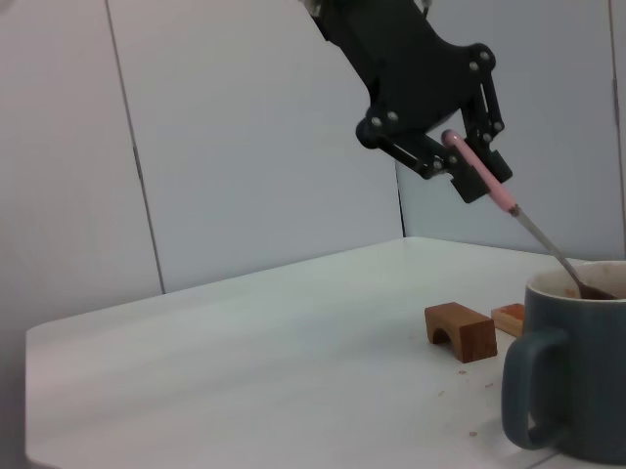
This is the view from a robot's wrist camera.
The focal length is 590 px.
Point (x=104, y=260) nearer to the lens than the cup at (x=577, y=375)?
No.
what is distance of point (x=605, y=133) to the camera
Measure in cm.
66.1
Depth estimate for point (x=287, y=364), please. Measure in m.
0.504
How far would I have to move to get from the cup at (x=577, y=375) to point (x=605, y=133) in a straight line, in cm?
44.6
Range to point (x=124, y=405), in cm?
46.7
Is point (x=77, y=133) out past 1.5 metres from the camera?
No.
